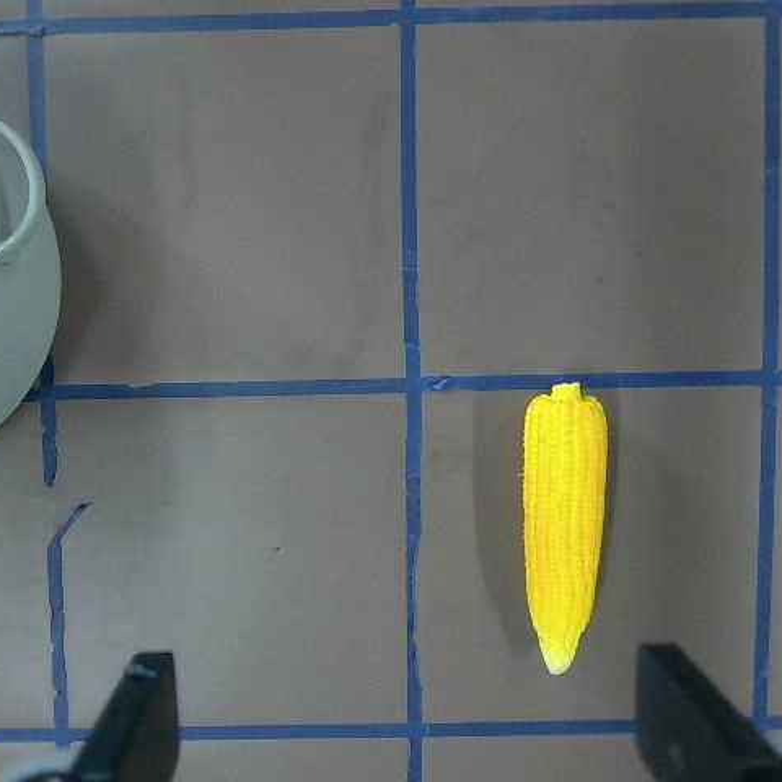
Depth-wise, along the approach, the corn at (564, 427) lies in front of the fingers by 30.2 centimeters.
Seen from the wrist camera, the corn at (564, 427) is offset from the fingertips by 11.8 centimeters to the right.
